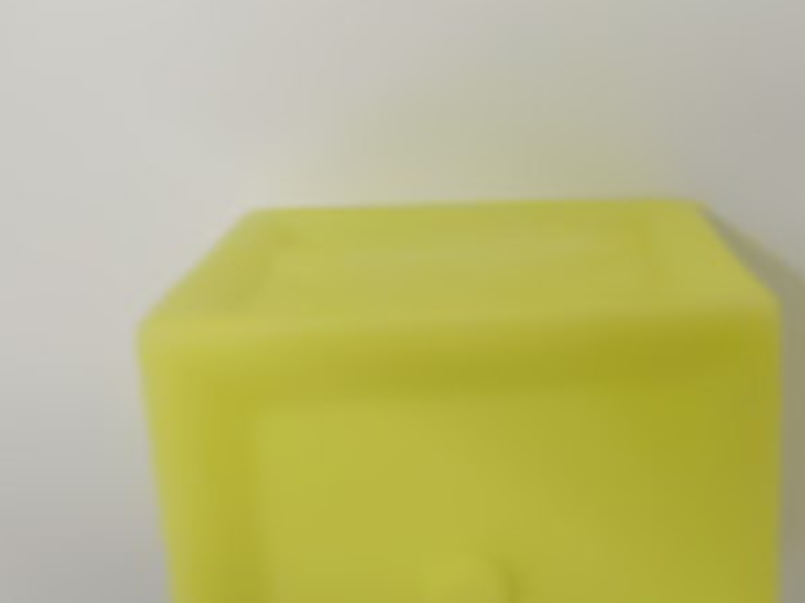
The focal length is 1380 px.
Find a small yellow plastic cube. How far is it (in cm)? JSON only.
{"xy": [466, 442], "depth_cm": 12.0}
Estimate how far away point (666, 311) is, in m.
0.118
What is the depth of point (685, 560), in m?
0.123
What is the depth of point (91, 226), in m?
0.166
